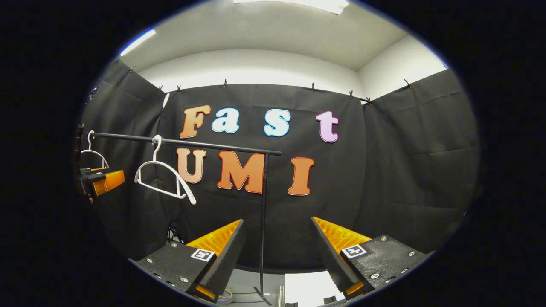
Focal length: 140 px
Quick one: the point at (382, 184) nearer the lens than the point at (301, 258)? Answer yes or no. yes
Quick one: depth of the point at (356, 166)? 39.6 inches
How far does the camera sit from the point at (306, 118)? 41.6 inches
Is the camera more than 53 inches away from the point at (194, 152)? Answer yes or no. no
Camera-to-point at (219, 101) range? 42.9 inches
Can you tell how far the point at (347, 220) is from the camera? 37.6 inches
